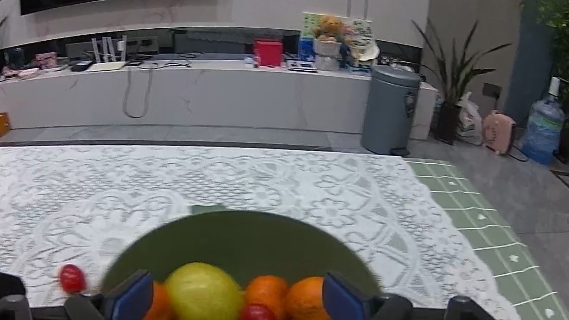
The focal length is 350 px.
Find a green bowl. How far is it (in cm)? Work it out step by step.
Pixel: (244, 218)
Opposite edges: (123, 251), (355, 253)
Size in the image = √((355 − 123)² + (253 − 251)²) = 232 px
True size ≈ 17.9 cm
Distance = focal length × true size / size in the image = 350 × 17.9 / 232 = 27.0 cm
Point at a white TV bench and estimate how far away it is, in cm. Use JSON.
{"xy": [175, 95], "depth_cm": 169.7}
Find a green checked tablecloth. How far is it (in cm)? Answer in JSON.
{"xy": [475, 206], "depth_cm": 45.9}
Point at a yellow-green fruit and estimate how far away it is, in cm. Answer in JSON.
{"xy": [205, 306], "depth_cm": 24.6}
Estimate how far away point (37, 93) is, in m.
1.69
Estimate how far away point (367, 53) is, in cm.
168.6
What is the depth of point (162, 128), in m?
1.77
